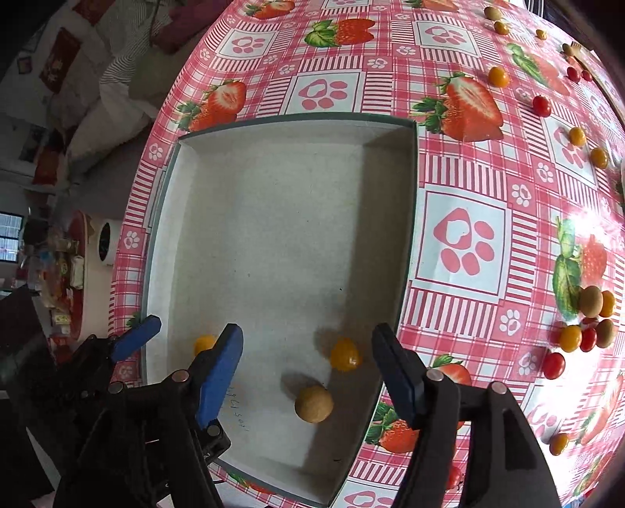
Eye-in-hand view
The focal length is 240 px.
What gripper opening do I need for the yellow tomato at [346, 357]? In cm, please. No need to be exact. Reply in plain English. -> About 2 centimeters.
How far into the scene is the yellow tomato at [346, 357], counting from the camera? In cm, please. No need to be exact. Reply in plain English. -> It's roughly 15 centimeters from the lens.
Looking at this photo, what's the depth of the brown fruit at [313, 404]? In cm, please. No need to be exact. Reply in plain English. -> 14 centimeters from the camera.
